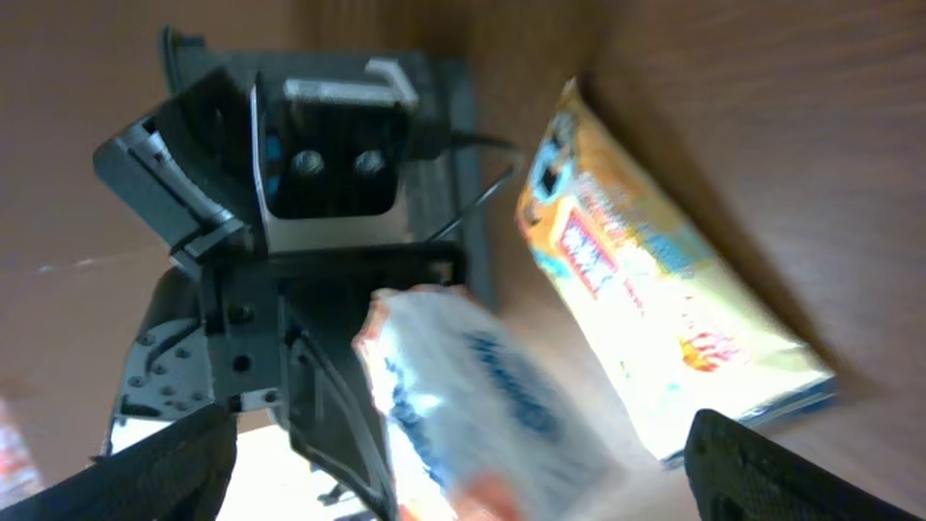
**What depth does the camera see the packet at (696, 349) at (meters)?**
0.237

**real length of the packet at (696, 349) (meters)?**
0.206

